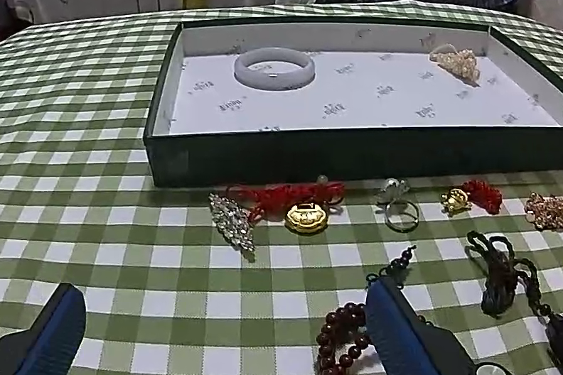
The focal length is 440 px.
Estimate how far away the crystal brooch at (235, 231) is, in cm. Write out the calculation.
Real span ≈ 3.4 cm
Edges: (223, 196), (244, 256)
Span in the image = √((244 - 223)² + (256 - 196)²) = 64 px
Distance = focal length × real span / span in the image = 440 × 3.4 / 64 = 23.4 cm
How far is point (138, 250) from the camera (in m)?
0.21
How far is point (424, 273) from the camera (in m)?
0.19
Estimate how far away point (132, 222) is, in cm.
23.0
